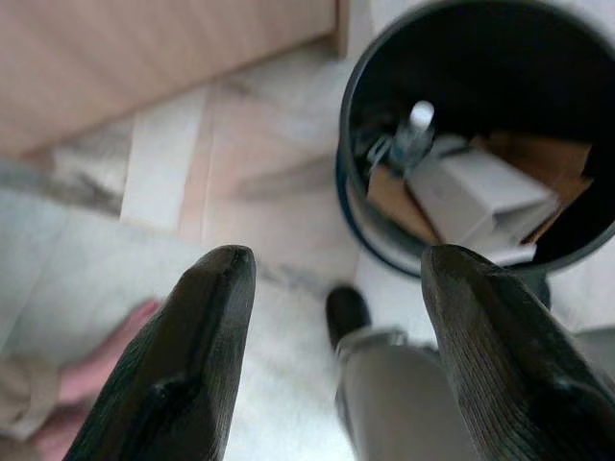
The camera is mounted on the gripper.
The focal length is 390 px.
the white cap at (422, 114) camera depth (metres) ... 0.520
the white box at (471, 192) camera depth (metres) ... 0.448
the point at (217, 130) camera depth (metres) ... 0.670
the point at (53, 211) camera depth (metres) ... 0.679
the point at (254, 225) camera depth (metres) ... 0.645
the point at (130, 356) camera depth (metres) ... 0.061
